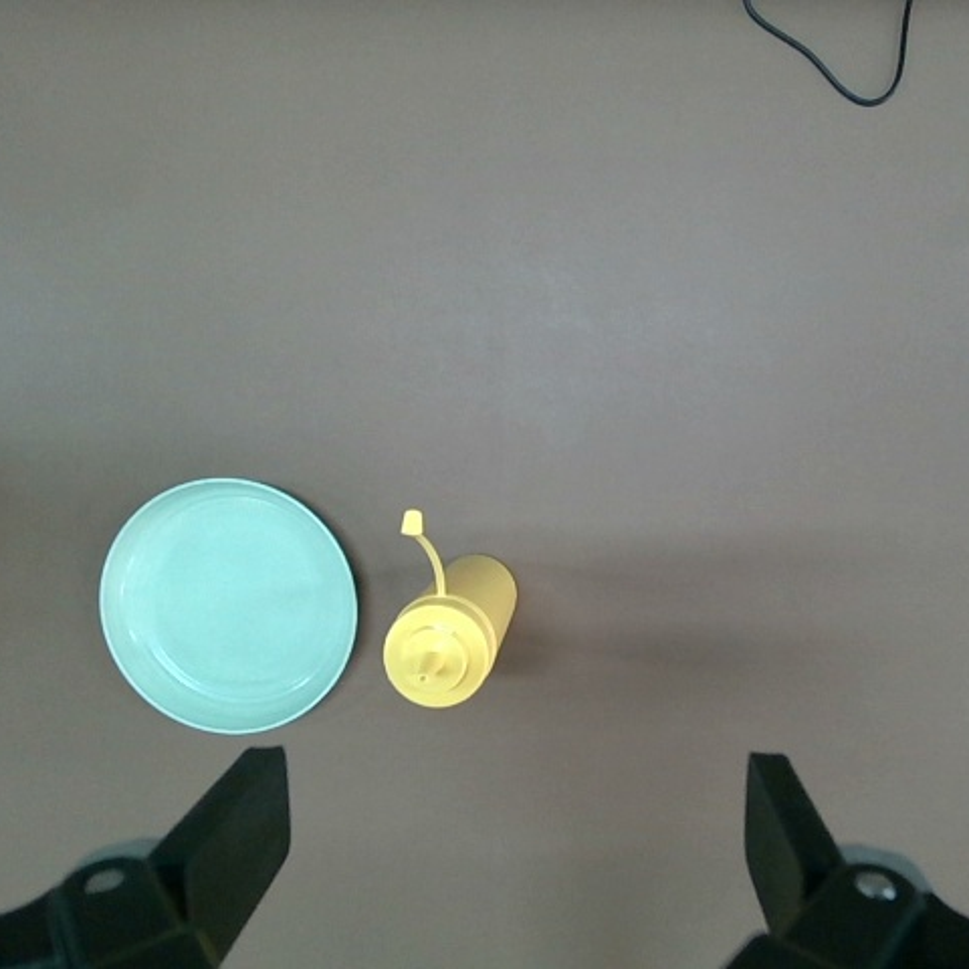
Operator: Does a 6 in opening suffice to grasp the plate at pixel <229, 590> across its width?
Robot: No
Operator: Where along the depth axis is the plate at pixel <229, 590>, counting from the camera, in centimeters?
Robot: The camera is 60.4 cm from the plate at pixel <229, 590>.
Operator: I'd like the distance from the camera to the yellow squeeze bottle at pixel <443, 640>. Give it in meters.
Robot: It's roughly 0.440 m from the lens.
